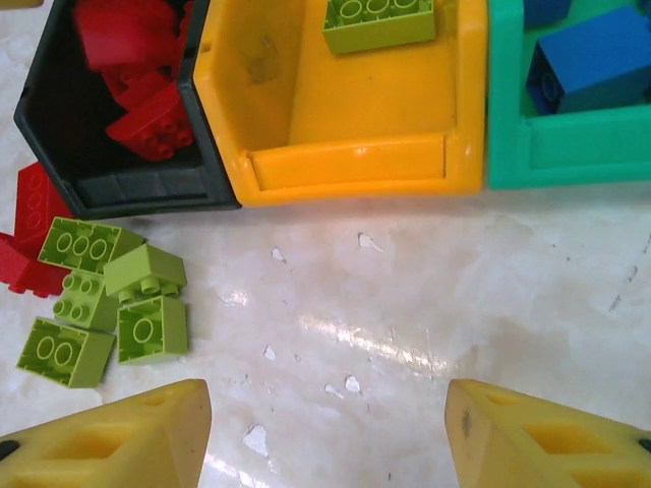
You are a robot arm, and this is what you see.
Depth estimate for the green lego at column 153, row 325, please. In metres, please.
0.22
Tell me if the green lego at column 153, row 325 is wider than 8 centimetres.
nope
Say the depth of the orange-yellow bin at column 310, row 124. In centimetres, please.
25
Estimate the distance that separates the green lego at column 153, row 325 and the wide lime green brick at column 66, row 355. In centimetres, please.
7
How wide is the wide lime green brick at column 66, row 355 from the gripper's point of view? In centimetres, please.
3
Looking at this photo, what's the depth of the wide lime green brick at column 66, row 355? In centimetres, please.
24
